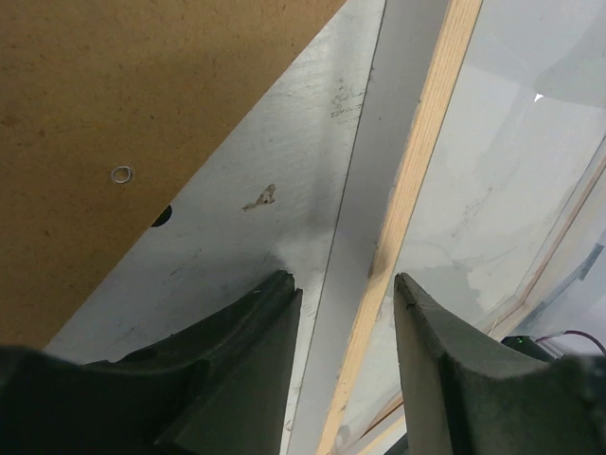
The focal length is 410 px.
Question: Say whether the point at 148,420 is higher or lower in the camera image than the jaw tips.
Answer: Lower

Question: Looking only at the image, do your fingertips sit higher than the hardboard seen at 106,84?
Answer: No

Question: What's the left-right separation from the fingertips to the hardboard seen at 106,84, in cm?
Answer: Left by 4.0 cm

